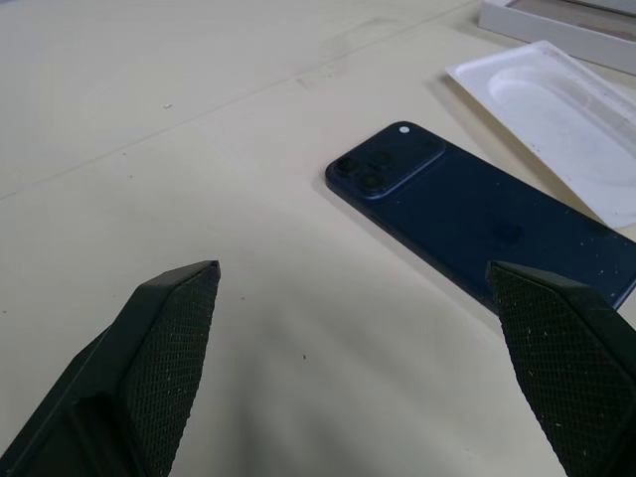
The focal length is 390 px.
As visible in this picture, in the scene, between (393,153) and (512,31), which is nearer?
(393,153)

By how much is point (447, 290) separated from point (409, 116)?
0.136 m

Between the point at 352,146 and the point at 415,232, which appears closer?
the point at 415,232

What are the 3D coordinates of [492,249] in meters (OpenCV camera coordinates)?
(0.081, 0.004, 0.183)

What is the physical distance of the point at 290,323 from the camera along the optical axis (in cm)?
16.8

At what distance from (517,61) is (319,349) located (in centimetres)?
26.6

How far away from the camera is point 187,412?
8.0 centimetres

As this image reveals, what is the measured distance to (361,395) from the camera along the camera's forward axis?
0.147m

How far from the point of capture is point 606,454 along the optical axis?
2.40 inches

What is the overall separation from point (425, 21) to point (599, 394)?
0.369 meters

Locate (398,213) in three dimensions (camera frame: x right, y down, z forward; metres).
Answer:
(0.041, -0.015, 0.200)

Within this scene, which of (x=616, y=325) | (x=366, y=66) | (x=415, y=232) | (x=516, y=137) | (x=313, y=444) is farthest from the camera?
(x=366, y=66)

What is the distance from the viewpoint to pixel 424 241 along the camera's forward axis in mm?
188

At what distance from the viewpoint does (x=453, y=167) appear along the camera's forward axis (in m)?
0.218

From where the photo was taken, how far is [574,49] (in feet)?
0.980

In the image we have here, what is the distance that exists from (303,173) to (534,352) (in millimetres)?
179

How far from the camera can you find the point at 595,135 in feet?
0.783

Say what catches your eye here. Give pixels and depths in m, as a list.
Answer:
- phone [477,215]: 0.197 m
